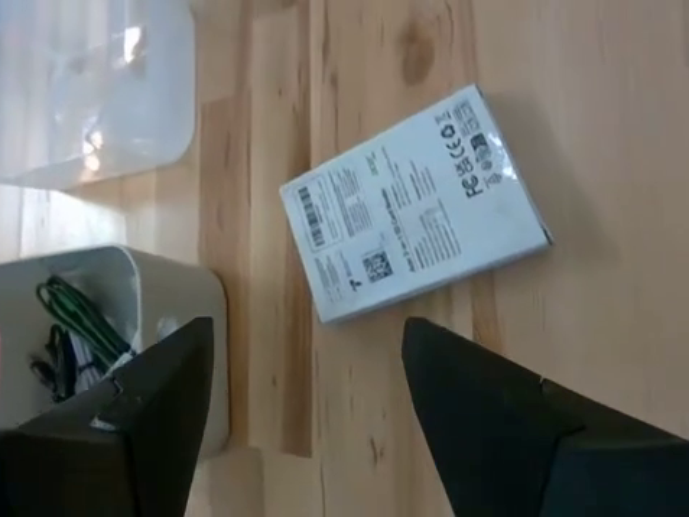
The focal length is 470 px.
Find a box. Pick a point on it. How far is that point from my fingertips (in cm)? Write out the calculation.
Where the fingertips would meet: at (319, 342), depth: about 11.0 cm
Box: at (418, 198), depth: about 23.1 cm
Ahead = object depth - fingertip depth = 23.1 - 11.0 = 12.1 cm
Right of the fingertips: about 6.0 cm
Down from the fingertips: about -5.0 cm
Distance = sqrt(ahead^2 + right^2 + down^2) = sqrt(12.1^2 + 6.0^2 + (-5.0)^2) = 14.4 cm
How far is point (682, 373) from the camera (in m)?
0.185
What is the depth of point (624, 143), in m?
0.202
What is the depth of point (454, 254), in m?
0.220
